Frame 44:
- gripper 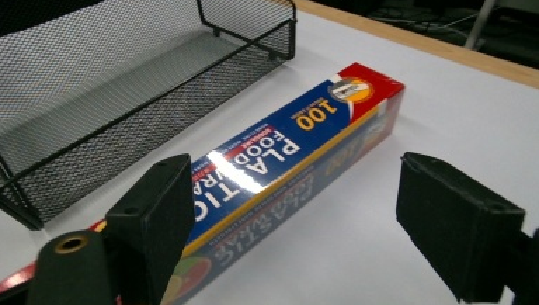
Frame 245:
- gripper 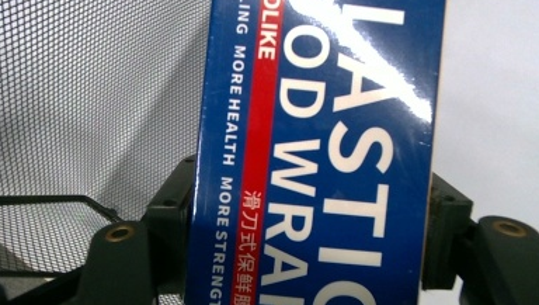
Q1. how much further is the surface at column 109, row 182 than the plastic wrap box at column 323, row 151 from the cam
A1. 8.9 in

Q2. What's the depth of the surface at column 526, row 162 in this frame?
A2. 9.4 in

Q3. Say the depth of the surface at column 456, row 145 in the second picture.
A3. 9.7 in

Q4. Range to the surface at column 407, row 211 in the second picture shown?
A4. 2.5 in

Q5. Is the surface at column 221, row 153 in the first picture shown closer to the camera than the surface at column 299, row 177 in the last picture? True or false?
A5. false

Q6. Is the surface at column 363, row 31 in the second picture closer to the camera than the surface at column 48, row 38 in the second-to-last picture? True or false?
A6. true

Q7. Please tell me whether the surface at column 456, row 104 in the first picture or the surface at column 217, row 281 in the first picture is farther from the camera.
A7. the surface at column 456, row 104 in the first picture

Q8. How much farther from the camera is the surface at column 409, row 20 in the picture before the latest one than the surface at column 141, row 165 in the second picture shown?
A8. 63.3 in

